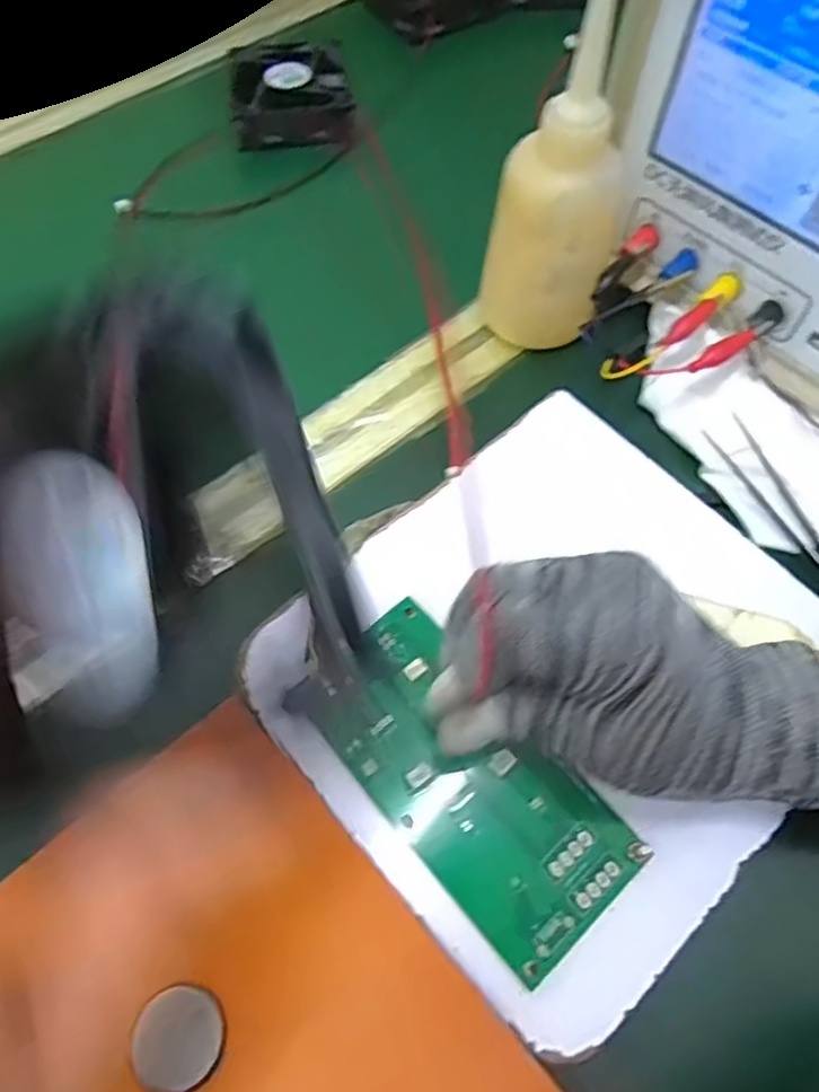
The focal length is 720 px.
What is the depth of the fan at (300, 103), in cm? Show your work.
Edges: (229, 103), (355, 104)
Actual size ~ 8.5 cm
Size in pixels = sqrt((355 - 229)**2 + (104 - 103)**2) = 126 px
Distance = focal length * actual size / size in pixels = 720 * 8.5 / 126 = 48.6 cm
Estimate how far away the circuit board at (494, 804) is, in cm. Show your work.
Edges: (365, 635), (615, 899)
Actual size ~ 13.8 cm
Size in pixels = sqrt((615 - 365)**2 + (899 - 635)**2) = 364 px
Distance = focal length * actual size / size in pixels = 720 * 13.8 / 364 = 27.3 cm
